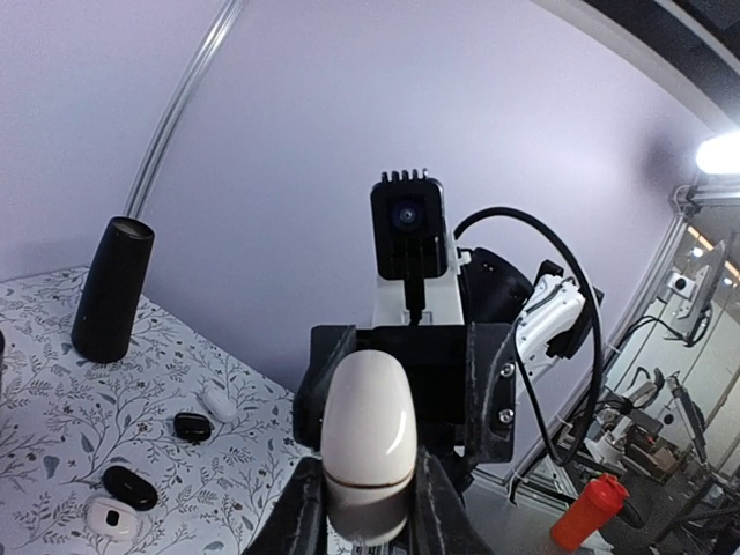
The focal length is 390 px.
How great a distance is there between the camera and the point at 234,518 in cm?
39.3

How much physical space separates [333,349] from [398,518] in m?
0.090

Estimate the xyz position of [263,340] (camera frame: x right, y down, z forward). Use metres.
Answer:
(-0.211, 0.139, 0.778)

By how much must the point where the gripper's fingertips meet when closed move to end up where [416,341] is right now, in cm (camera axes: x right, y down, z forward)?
(2.4, -1.8, 9.6)

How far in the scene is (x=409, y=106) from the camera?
68.8 cm

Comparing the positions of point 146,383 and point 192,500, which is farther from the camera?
point 146,383

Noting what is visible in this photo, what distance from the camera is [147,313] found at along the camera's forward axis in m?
0.693

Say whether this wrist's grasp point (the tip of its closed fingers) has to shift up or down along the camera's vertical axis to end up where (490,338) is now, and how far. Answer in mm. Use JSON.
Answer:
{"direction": "up", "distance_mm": 23}

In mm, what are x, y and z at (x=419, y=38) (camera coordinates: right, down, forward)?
(101, -450, 667)

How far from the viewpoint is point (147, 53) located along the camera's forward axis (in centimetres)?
57.1

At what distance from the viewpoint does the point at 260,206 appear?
74.4cm

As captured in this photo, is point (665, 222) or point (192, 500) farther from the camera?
point (665, 222)

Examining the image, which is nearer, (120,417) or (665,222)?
(120,417)

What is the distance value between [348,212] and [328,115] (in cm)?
19.1

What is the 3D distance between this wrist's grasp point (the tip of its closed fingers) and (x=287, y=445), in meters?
0.549

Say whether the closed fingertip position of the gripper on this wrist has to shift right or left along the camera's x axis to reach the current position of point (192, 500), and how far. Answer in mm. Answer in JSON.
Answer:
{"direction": "left", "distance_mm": 207}

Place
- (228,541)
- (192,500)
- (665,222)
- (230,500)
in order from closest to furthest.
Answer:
(228,541) < (192,500) < (230,500) < (665,222)

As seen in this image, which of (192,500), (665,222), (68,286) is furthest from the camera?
(665,222)

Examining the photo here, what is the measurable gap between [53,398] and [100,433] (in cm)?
8.0

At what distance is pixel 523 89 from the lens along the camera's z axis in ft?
2.155

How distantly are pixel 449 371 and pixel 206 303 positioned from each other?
2.317 ft

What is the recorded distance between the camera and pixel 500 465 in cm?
76.5

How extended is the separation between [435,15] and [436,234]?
678 mm

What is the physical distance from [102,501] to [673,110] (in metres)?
1.129

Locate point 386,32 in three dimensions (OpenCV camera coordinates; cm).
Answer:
(3.9, -46.6, 67.2)

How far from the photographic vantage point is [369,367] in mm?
93

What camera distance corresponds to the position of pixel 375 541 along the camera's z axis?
79 mm
